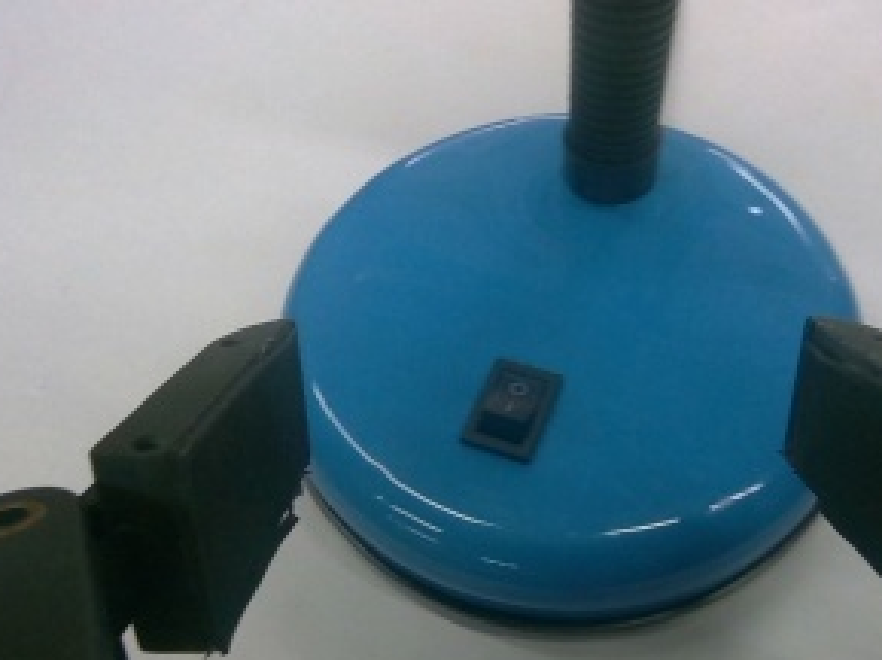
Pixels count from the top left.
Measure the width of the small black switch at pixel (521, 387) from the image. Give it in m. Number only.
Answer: 0.015
